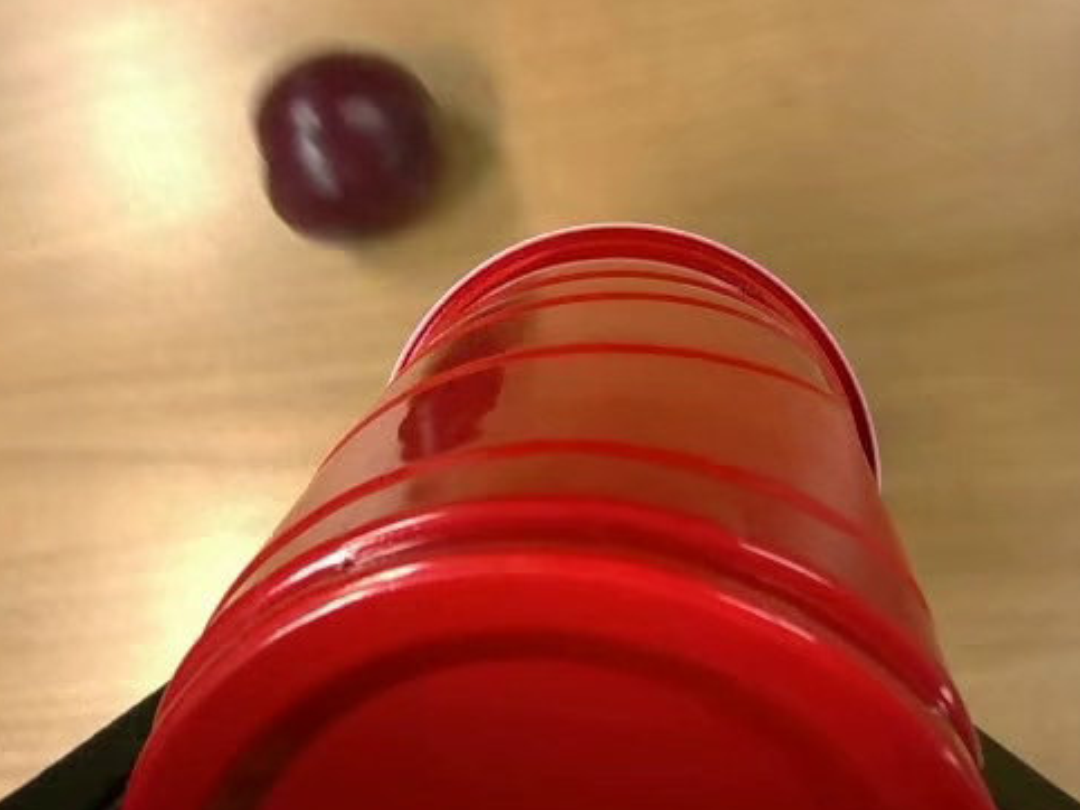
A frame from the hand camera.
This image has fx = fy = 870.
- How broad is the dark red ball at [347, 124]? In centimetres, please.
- Around 4.6 centimetres
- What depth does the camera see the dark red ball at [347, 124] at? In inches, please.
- Around 8.7 inches
